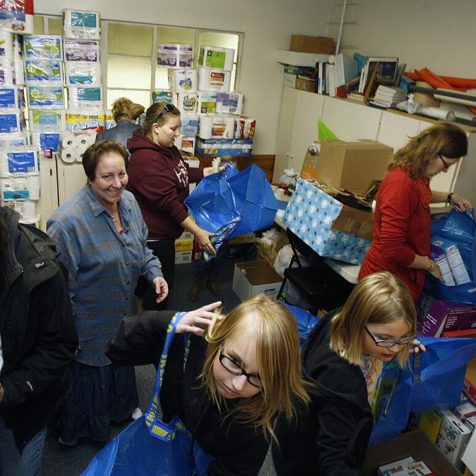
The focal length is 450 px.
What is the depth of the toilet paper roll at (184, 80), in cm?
431.6
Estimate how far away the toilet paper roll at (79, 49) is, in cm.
384.6
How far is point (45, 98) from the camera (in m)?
3.889
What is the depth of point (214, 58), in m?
4.363
